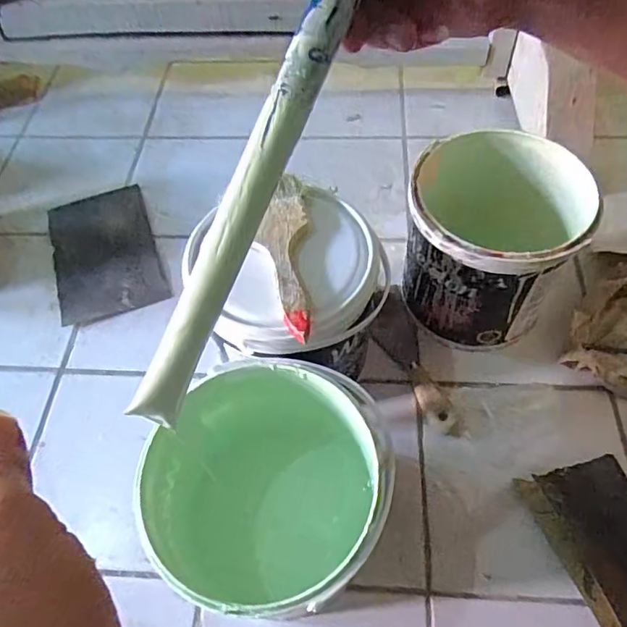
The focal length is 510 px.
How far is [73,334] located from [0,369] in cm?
9.4

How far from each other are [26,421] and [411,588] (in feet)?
1.51

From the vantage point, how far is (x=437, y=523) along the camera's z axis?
0.53m

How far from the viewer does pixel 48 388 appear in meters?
0.62

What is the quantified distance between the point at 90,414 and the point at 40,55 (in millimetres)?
641

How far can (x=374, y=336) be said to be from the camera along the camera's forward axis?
62.6cm

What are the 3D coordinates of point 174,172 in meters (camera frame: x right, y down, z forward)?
(-0.221, -0.223, 0.814)

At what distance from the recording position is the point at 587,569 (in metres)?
0.46

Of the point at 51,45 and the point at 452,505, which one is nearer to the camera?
the point at 452,505

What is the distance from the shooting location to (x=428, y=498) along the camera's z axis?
1.764ft

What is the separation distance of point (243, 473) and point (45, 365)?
0.32 meters

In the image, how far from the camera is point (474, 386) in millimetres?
597

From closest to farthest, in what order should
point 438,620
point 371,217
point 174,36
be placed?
point 438,620
point 371,217
point 174,36

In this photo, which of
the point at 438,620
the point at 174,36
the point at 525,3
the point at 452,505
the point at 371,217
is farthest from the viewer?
the point at 174,36

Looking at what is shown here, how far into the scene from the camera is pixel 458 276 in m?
0.52

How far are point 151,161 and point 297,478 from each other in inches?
22.56

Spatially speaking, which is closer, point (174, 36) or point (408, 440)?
point (408, 440)

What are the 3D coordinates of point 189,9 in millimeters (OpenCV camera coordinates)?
(-194, -475, 803)

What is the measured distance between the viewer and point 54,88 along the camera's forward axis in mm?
897

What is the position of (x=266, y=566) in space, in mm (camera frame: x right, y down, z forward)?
(-42, 230, 467)

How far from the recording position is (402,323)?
643mm

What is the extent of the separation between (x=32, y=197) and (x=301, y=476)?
2.012 feet

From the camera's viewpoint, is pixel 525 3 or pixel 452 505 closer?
pixel 525 3
